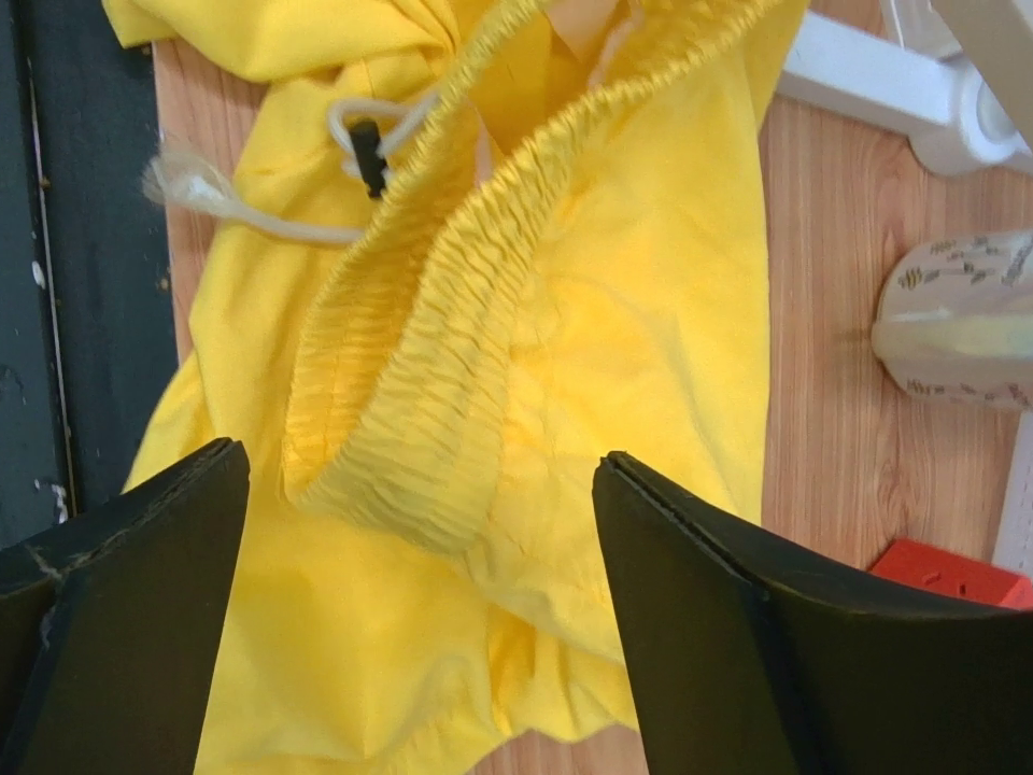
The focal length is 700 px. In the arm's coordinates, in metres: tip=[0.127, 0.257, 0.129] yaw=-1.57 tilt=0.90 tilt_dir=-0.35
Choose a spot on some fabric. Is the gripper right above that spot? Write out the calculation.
Fabric: pixel (430, 364)
Going straight down, the gripper lands at: (368, 443)
Offset right in the image ≈ 0.017 m
Offset up in the image ≈ 0.021 m
Image right, in the arm's axes = (cos(yaw), sin(yaw)) = (cos(-1.57), sin(-1.57)) = (0.001, -1.000)
Image up, in the arm's axes = (-sin(yaw), cos(yaw)) = (1.000, 0.001)
Move = offset right × image right + offset up × image up = 0.017 × (0.001, -1.000) + 0.021 × (1.000, 0.001) = (0.021, -0.017) m
Goal = tip + move = (0.127, 0.257) + (0.021, -0.017) = (0.148, 0.240) m
Distance to move = √(0.021² + (-0.017)²) = 0.027 m
Lined up (within 0.02 m)? 0.027 ≥ 0.02, so no
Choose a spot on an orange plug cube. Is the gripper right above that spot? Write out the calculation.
Orange plug cube: pixel (914, 563)
Going straight down, the gripper lands at: (368, 443)
Offset right in the image ≈ 0.318 m
Offset up in the image ≈ -0.090 m
Image right, in the arm's axes = (cos(yaw), sin(yaw)) = (cos(-1.57), sin(-1.57)) = (0.001, -1.000)
Image up, in the arm's axes = (-sin(yaw), cos(yaw)) = (1.000, 0.001)
Move = offset right × image right + offset up × image up = 0.318 × (0.001, -1.000) + (-0.090) × (1.000, 0.001) = (-0.090, -0.318) m
Goal = tip + move = (0.127, 0.257) + (-0.090, -0.318) = (0.037, -0.061) m
Distance to move = √((-0.090)² + (-0.318)²) = 0.330 m
Lined up (within 0.02 m)? 0.330 ≥ 0.02, so no
